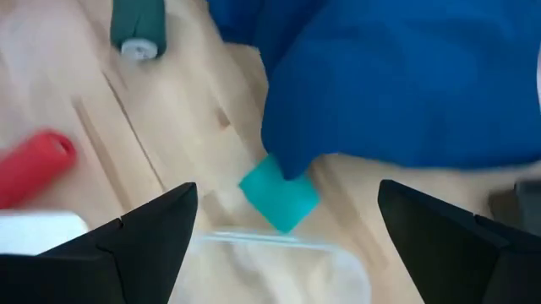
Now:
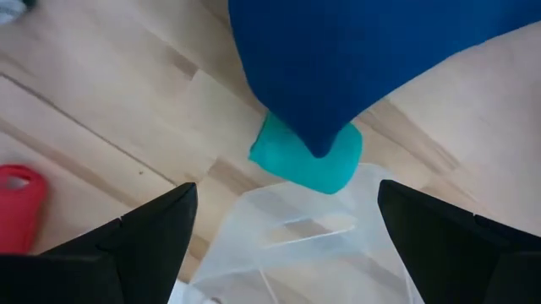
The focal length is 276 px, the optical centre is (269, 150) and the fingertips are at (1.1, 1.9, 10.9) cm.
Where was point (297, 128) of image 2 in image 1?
[279, 157]
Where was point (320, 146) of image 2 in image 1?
[292, 171]
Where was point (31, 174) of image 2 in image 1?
[70, 147]
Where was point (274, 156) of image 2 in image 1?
[257, 184]
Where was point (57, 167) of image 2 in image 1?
[91, 150]
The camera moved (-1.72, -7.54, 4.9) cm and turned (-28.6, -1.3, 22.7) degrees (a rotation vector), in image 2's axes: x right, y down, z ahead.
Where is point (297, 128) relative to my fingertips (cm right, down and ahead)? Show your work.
In image 1: (279, 157)
Lens distortion: small
With the camera's turn undone = (279, 157) rotated by (28.6, 1.3, -22.7) degrees = (259, 6)
Shift in y = 6 − 128 = -122 px
Pixels from centre = 6 − 150 = -144 px
Depth = (focal length × move down − pixels from centre × move ahead) ÷ shift = (276 × (-7.54) − (-144) × 4.9) ÷ (-122) = (-2081.04 − (-705.6)) ÷ (-122) = -1375.44 ÷ (-122) = 11.3 cm
Right of the camera = (x − centre x) × depth ÷ focal length = (297 − 269) × 11.3 ÷ 276 = 1.1 cm
Down from the camera = (y − centre y) × depth ÷ focal length = (128 − 150) × 11.3 ÷ 276 = -0.9 cm
Offset = (right, down, depth) − fingertips = (1.1, -0.9, 11.3) − (1.1, 1.9, 10.9) = (0.0, -2.8, 0.4) cm
Is that point where the fingertips would close? no
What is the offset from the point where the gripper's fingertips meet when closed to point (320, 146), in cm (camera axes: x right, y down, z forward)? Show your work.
In image 1: (292, 171)
Lens distortion: small
With the camera's turn undone = (292, 171) rotated by (28.6, 1.3, -22.7) degrees = (279, 16)
Shift in y = 16 − 146 = -130 px
Pixels from centre = 16 − 150 = -134 px
Depth = (focal length × move down − pixels from centre × move ahead) ÷ shift = (276 × (-7.54) − (-134) × 4.9) ÷ (-130) = (-2081.04 − (-656.6)) ÷ (-130) = -1424.44 ÷ (-130) = 11.0 cm
Right of the camera = (x − centre x) × depth ÷ focal length = (320 − 269) × 11.0 ÷ 276 = 2.0 cm
Down from the camera = (y − centre y) × depth ÷ focal length = (146 − 150) × 11.0 ÷ 276 = -0.2 cm
Offset = (right, down, depth) − fingertips = (2.0, -0.2, 11.0) − (1.1, 1.9, 10.9) = (0.9, -2.1, 0.1) cm
Is that point where the fingertips would close? no
